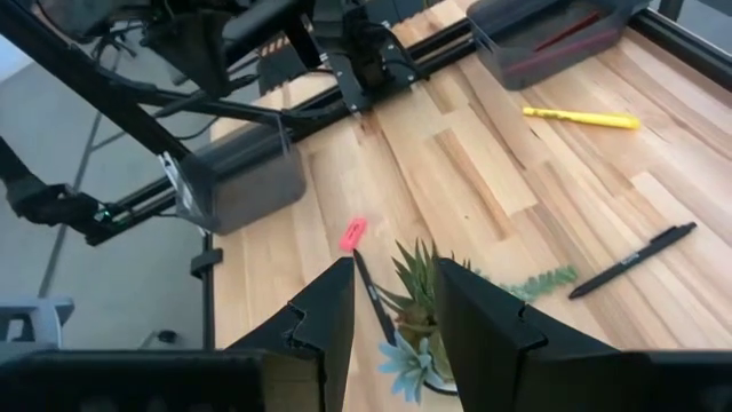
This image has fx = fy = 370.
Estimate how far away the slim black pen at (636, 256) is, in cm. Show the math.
True span ≈ 14.9 cm
Edges: (568, 297), (694, 222)
Apparent span = √((694 − 568)² + (297 − 222)²) = 147 px
Distance = focal length × true span ÷ apparent span = 370 × 14.9 ÷ 147 = 37.5 cm
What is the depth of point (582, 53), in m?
0.531
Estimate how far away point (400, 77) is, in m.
0.626
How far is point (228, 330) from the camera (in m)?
0.518
